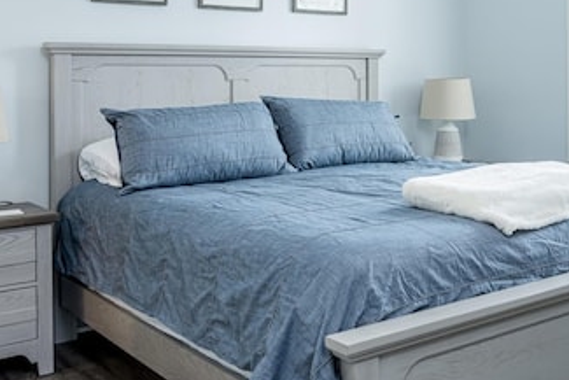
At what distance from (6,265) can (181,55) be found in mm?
1378

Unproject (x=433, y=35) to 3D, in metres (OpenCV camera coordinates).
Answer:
(0.99, -1.03, 5.01)

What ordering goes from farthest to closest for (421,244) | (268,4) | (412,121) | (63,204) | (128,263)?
(412,121), (268,4), (63,204), (128,263), (421,244)

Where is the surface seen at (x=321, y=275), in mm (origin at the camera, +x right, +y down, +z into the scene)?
(91, 213, 1925)

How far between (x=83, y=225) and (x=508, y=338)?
5.88 ft

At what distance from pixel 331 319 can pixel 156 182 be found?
1386 millimetres

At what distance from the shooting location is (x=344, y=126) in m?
3.77

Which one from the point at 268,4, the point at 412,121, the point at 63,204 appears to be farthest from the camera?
the point at 412,121

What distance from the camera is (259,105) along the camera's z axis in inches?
141

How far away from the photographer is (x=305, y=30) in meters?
4.34

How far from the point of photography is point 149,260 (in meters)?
2.63

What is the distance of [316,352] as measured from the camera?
6.06 ft

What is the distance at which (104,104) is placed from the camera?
3.52 meters

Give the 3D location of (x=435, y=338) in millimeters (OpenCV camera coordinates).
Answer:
(372, 366, 1932)

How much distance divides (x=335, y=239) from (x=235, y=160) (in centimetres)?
130

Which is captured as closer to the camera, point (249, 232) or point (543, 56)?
point (249, 232)

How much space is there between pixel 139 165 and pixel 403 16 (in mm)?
2470

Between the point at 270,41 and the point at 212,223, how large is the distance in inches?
79.1

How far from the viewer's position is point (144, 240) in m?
2.67

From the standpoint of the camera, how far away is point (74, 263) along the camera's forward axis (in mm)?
3237

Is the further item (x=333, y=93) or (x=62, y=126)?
(x=333, y=93)

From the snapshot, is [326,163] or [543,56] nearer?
[326,163]

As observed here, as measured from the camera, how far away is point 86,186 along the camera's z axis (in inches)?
129
